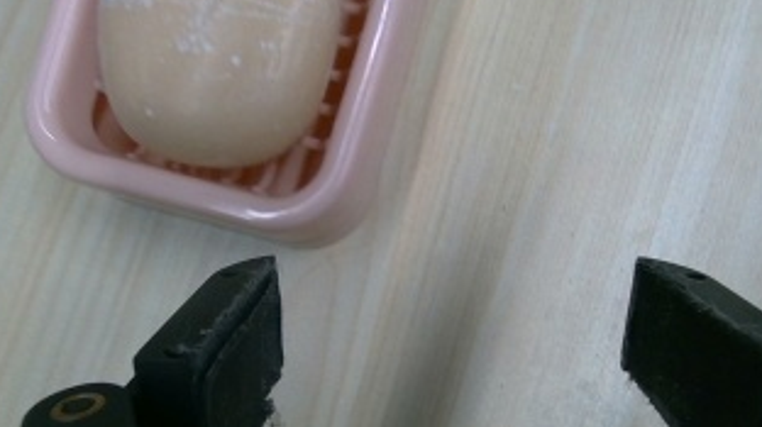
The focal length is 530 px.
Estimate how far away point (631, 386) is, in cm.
15.3
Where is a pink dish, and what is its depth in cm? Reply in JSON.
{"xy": [294, 201], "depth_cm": 12.5}
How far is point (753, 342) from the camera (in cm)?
6.9
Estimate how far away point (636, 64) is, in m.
0.158
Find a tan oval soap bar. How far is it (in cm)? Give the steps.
Position in the image: (218, 32)
Opposite edges: (101, 67), (330, 67)
Span in pixels = 330 - 101 = 229 px
Real span: about 5.3 cm
Distance from the camera = focal length * real span / span in pixels = 530 * 5.3 / 229 = 12.3 cm
